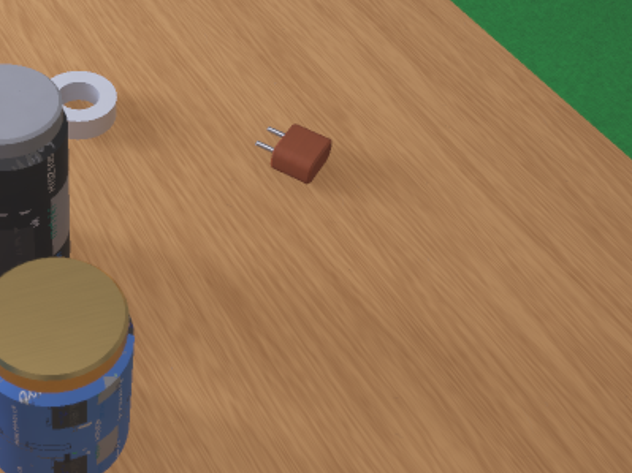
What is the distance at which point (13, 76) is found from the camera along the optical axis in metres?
0.564

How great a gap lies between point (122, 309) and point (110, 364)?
0.097 ft

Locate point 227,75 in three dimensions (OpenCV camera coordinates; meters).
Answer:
(-0.073, -0.133, 0.815)

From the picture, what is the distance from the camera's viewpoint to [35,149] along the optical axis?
21.46 inches

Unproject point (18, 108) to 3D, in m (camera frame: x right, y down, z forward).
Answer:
(-0.169, -0.072, 0.547)

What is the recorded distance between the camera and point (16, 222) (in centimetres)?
57.6

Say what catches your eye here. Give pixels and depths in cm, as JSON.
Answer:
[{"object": "plug", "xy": [298, 152], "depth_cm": 73.4}, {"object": "jar", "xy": [5, 170], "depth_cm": 54.2}]

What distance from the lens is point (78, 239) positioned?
2.221 ft

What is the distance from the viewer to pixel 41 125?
0.541 meters

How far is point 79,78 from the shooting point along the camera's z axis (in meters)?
0.756

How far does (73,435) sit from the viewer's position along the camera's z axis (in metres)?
0.514

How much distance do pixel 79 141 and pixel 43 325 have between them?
27.3cm

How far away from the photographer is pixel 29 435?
510 millimetres
